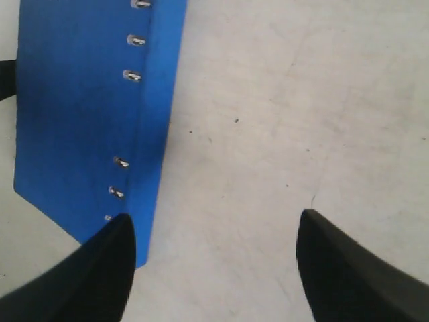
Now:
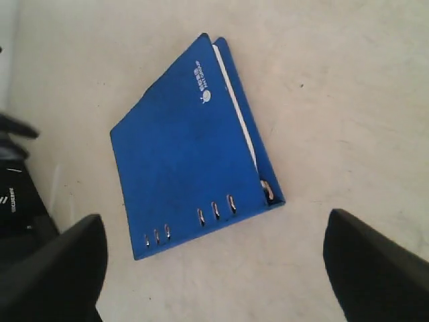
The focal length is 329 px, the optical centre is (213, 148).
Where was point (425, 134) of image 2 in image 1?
out of view
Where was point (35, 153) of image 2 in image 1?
out of view
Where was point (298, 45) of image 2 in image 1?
[339, 46]
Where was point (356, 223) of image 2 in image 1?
on the gripper
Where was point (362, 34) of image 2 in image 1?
out of view
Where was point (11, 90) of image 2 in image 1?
out of view
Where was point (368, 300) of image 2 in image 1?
on the gripper
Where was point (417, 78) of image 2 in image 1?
out of view
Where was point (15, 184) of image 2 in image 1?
out of view
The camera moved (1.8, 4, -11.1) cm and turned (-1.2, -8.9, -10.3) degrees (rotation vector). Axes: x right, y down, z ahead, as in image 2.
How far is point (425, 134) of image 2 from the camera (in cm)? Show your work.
Match in image 1: out of view, so can't triangulate
Estimated depth ≈ 17.8 cm
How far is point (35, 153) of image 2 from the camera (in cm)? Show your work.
Match in image 1: out of view, so can't triangulate
Estimated depth ≈ 68.1 cm
